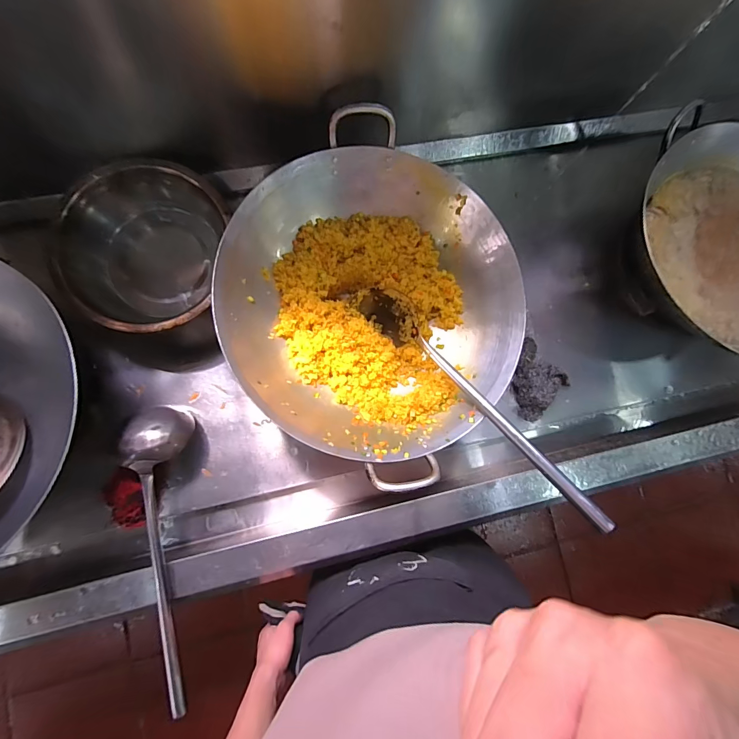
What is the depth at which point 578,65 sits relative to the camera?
2.431 ft

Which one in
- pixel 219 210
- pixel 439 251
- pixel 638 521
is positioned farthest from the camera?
pixel 638 521

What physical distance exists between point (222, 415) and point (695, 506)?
1933mm

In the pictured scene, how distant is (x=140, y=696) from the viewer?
1.347 meters

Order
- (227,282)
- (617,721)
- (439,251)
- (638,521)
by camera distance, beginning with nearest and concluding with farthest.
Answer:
1. (617,721)
2. (227,282)
3. (439,251)
4. (638,521)

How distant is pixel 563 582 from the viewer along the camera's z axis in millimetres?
1454

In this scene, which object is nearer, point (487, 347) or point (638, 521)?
point (487, 347)

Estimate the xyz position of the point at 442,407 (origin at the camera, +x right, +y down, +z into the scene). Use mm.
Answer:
(127, 67, 647)

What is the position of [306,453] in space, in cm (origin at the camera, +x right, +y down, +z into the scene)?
(-12.1, 16.1, 71.4)

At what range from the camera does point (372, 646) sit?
15.19 inches

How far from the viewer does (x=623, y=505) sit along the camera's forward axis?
1573mm

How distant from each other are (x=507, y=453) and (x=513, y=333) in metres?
0.238

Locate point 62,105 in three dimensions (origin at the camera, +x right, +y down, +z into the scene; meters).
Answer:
(-0.584, -0.504, 0.710)

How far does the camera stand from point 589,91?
75.8cm

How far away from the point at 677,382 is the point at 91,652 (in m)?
2.003

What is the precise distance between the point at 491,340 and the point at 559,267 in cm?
28.8

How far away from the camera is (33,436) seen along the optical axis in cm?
61.0

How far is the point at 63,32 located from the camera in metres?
0.666

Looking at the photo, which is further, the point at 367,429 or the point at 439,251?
the point at 439,251

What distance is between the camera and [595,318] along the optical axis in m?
0.803

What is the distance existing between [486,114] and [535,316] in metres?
0.486

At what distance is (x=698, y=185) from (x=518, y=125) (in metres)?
0.379

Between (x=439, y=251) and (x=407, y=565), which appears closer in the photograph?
(x=407, y=565)
